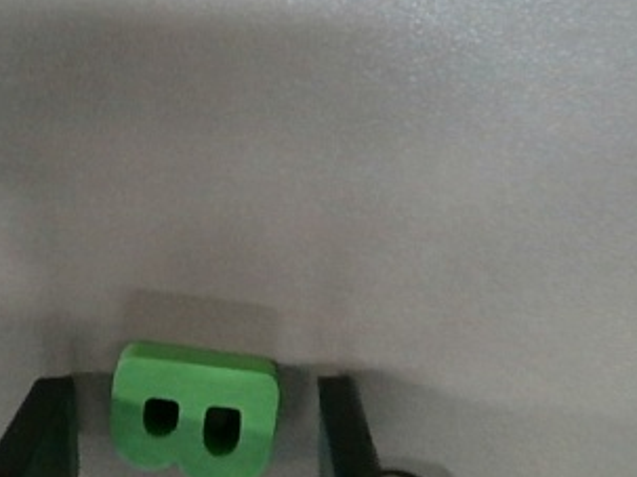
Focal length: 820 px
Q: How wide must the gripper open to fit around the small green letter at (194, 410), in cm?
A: ~2.9 centimetres.
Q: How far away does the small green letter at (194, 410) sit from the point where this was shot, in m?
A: ~0.146 metres.
